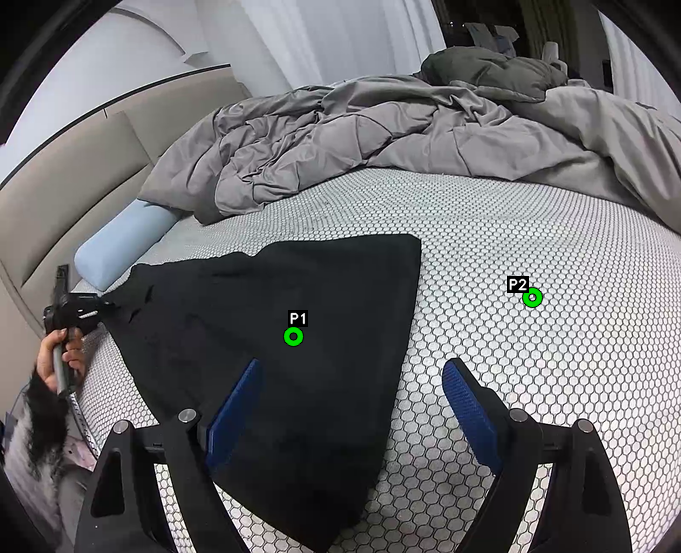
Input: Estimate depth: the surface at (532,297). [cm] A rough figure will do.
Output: 19 centimetres
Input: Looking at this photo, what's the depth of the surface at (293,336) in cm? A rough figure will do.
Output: 21 centimetres
